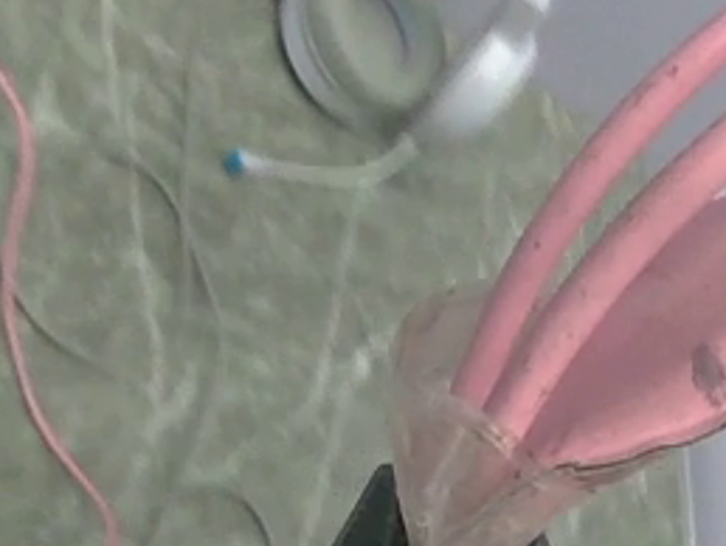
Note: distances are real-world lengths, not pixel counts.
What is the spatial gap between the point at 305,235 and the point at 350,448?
4.98 inches

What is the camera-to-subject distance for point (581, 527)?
30.48 inches

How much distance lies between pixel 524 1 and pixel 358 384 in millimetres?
236

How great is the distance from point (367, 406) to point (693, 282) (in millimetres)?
552

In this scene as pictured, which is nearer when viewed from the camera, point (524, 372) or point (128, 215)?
point (524, 372)

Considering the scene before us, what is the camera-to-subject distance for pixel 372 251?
69.1 centimetres

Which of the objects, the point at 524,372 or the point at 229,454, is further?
the point at 229,454

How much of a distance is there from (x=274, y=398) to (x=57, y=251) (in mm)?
139

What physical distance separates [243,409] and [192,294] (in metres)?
0.065

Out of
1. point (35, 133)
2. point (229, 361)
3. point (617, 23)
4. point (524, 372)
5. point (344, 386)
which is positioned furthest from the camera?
point (617, 23)

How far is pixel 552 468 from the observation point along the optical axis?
102 mm

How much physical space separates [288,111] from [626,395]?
58.2cm

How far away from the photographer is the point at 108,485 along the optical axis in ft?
1.710

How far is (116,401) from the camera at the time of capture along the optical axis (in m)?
0.536

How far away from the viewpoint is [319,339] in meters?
0.640

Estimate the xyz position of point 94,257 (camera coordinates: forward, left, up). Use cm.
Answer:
(54.9, 12.7, 0.6)

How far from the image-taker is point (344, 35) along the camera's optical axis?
643 mm

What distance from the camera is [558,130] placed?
34.93 inches

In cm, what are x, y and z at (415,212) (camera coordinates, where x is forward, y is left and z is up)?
(73.1, -3.5, 3.9)

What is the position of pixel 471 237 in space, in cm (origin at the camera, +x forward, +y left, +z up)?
(76.7, -7.6, 2.4)

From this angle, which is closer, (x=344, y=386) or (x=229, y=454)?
(x=229, y=454)

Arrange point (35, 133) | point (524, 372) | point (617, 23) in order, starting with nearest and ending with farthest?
1. point (524, 372)
2. point (35, 133)
3. point (617, 23)

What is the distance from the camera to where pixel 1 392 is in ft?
1.636
